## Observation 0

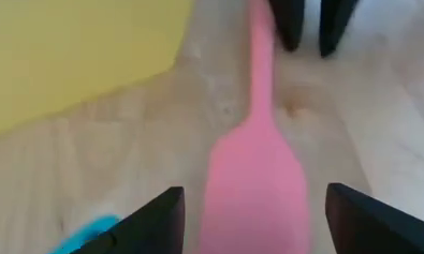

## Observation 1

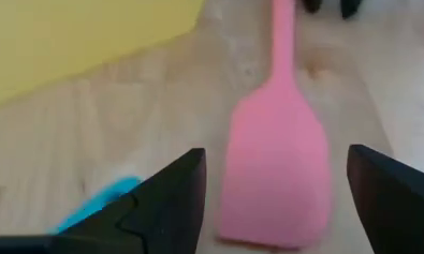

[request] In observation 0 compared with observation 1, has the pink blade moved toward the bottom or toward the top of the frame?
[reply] Toward the bottom
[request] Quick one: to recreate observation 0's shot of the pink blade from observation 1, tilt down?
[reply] No
